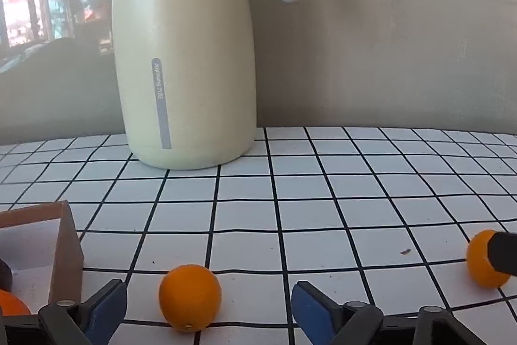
**Question:** If the orange at pixel (190, 294) were packed so it is in the same image column as the black grid, would that mean pushing it left?
**Answer:** No

**Question:** If a detector's box slid from the black grid onto the orange at pixel (190, 294) by mistake, did it slide left or right?
**Answer:** Left

**Question:** In pixel coordinates where y counts downward from the top row, which of the orange at pixel (190, 294) or the black grid has the larger y value?
**Answer:** The orange

